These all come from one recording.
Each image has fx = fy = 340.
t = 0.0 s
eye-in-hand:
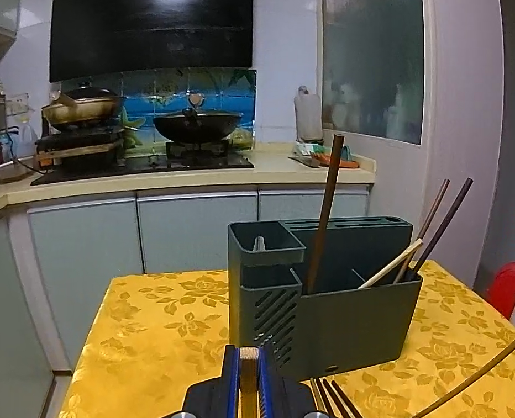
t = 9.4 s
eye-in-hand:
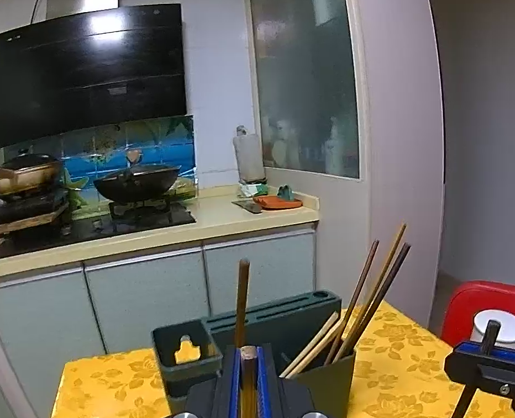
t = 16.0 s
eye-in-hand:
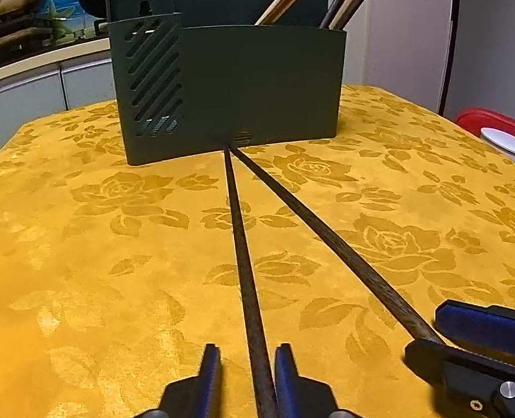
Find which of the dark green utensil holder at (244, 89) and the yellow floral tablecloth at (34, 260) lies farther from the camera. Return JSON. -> {"answer": "dark green utensil holder"}
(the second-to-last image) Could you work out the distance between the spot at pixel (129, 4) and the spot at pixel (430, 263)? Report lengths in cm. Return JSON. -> {"answer_cm": 162.5}
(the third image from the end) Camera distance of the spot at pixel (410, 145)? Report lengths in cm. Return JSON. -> {"answer_cm": 89.8}
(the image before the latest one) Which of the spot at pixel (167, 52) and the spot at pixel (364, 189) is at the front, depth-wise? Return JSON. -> {"answer": "spot at pixel (364, 189)"}
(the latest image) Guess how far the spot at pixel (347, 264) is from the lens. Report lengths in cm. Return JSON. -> {"answer_cm": 17.5}
